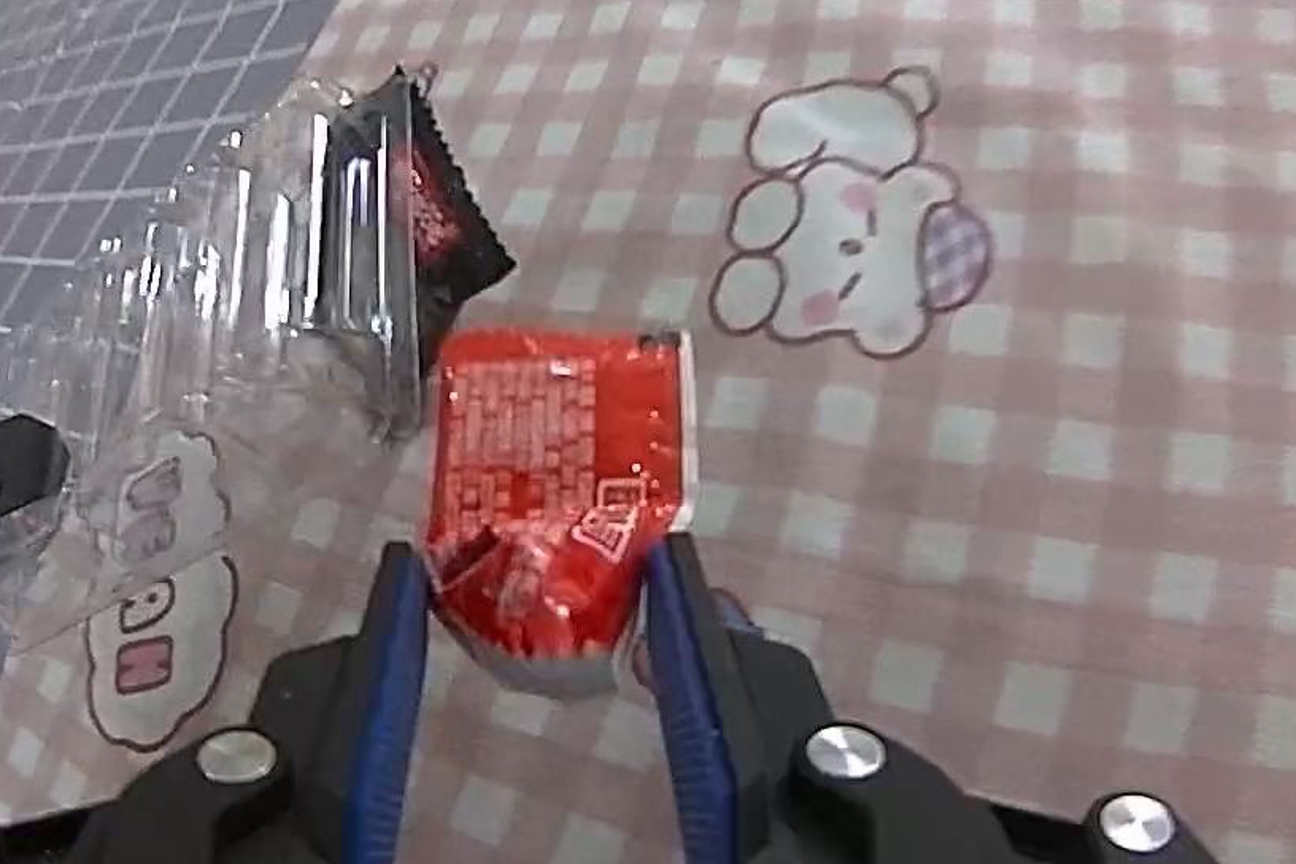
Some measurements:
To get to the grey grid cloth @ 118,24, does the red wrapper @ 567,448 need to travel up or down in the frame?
up
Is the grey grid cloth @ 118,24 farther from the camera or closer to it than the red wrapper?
farther
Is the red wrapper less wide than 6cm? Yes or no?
yes
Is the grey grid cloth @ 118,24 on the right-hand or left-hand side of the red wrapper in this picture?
left
